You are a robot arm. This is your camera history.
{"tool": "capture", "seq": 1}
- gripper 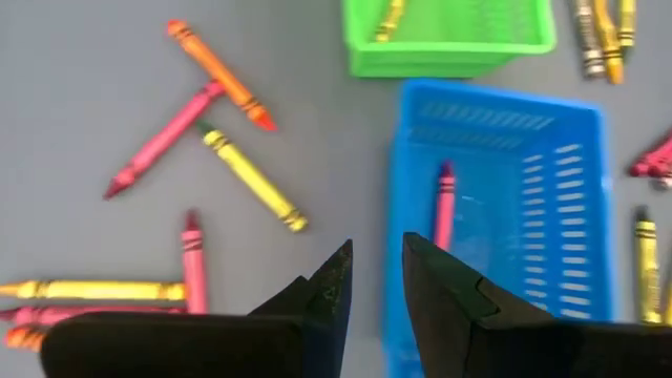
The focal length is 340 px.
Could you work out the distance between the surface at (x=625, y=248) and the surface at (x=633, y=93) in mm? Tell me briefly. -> It comes to 118 millimeters.
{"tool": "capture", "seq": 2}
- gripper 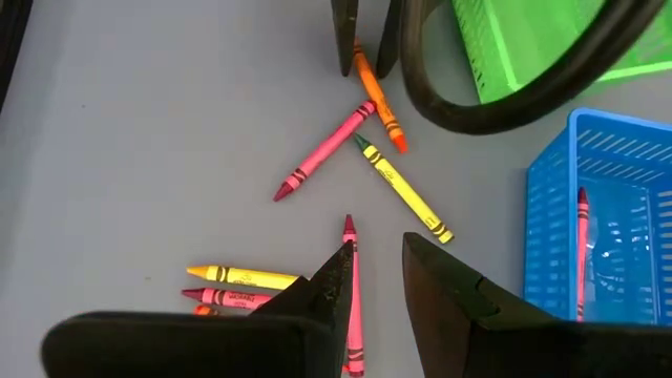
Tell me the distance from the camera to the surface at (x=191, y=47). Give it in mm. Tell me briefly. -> Roughly 235 millimeters.
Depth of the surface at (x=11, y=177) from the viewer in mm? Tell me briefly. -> Around 204 millimeters.
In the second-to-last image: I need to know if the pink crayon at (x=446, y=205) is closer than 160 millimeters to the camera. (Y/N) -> N
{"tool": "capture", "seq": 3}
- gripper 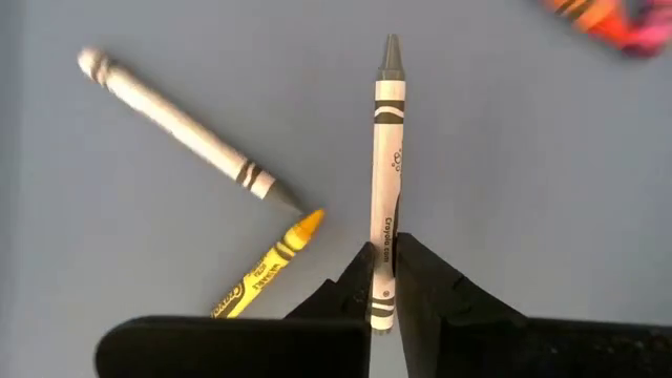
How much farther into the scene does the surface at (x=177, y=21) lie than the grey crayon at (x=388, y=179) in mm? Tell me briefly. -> My estimate is 20 millimeters.
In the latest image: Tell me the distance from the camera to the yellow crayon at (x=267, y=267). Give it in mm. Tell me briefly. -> Looks like 131 millimeters.
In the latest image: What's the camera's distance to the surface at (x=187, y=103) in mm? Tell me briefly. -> Estimated at 125 millimeters.
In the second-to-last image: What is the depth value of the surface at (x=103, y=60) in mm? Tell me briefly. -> Roughly 227 millimeters from the viewpoint.
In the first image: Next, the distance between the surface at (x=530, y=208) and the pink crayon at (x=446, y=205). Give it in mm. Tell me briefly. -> My estimate is 55 millimeters.
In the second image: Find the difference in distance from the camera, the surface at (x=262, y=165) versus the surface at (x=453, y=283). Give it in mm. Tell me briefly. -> By about 147 millimeters.
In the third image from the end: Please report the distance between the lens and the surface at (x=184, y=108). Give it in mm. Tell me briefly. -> Roughly 201 millimeters.
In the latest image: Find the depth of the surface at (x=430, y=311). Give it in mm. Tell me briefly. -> Its depth is about 63 millimeters.
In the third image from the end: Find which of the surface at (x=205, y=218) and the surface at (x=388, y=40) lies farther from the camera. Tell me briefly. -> The surface at (x=388, y=40) is further.
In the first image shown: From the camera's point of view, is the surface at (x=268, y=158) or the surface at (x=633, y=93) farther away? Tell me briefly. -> The surface at (x=633, y=93) is further.
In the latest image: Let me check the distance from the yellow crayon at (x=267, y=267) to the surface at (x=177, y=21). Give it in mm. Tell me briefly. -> approx 95 millimeters
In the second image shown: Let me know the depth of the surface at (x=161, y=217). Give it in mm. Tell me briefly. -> Maybe 206 millimeters.
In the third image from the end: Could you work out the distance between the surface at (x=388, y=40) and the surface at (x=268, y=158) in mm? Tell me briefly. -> About 113 millimeters apart.
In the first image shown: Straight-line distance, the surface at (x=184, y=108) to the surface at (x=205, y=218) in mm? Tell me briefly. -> 66 millimeters or so.
